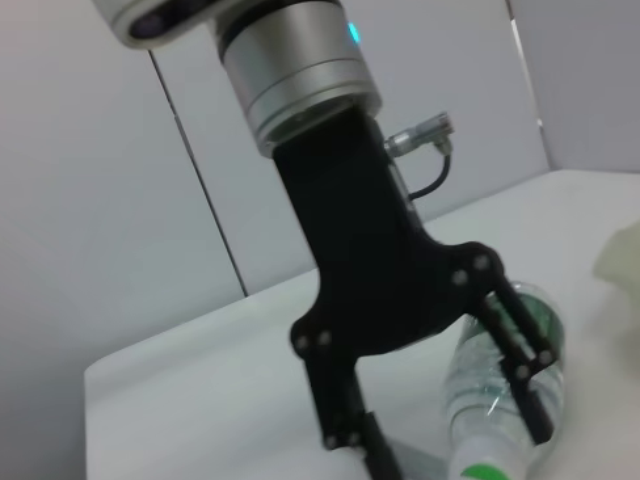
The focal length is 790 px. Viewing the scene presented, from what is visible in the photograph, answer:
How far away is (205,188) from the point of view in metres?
0.86

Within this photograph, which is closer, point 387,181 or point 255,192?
point 387,181

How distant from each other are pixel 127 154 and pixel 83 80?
83 millimetres

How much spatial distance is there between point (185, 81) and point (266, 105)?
1.808ft

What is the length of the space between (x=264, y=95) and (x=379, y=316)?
0.10m

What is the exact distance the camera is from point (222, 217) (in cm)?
86.8

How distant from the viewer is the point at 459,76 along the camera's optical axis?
36.21 inches

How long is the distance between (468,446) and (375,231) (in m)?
0.11

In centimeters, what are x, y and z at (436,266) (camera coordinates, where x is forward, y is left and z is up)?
(30.5, -4.5, -1.0)

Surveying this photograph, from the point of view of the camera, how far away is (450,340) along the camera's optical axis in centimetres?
57.8

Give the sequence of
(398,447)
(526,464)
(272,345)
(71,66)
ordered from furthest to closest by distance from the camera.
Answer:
1. (71,66)
2. (272,345)
3. (398,447)
4. (526,464)

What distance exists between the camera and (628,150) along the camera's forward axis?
831 mm

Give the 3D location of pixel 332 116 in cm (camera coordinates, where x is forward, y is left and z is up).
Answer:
(31.5, -0.5, 4.9)

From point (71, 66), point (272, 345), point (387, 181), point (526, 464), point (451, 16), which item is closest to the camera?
point (387, 181)

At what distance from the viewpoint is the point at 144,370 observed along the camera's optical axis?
2.446 ft

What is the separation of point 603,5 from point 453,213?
0.27 metres

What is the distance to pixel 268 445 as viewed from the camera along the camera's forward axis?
514 millimetres

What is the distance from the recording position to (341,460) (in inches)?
18.24

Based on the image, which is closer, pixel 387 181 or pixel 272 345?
pixel 387 181

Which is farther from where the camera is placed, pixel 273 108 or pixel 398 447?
pixel 398 447

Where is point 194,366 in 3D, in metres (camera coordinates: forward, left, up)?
(0.712, 0.113, -0.114)

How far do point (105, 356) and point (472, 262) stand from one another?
2.044ft

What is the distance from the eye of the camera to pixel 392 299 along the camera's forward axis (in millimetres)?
308
